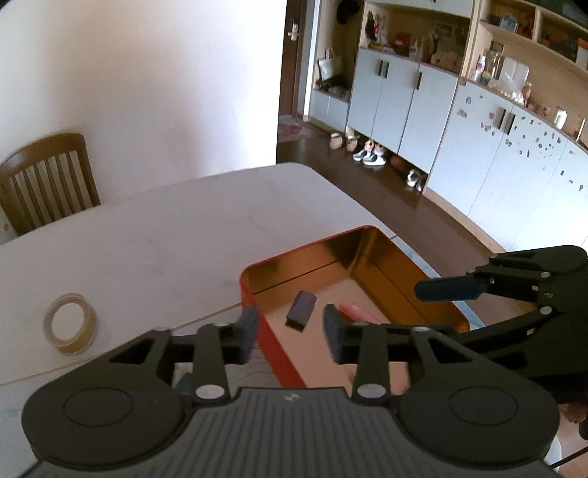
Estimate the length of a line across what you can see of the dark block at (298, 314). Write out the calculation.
Real size ~ 4.4 cm
Opposite edges: (292, 328), (310, 292)
Size in pixels = sqrt((310 - 292)**2 + (328 - 292)**2) = 40 px
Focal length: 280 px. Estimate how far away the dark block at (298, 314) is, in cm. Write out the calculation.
Distance from the camera = focal length * real size / size in pixels = 280 * 4.4 / 40 = 30.8 cm
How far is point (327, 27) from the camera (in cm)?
215.8
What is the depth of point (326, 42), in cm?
227.2
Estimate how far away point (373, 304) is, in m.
0.33
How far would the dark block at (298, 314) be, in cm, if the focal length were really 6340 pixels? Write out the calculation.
Distance from the camera = focal length * real size / size in pixels = 6340 * 4.4 / 40 = 697.4 cm
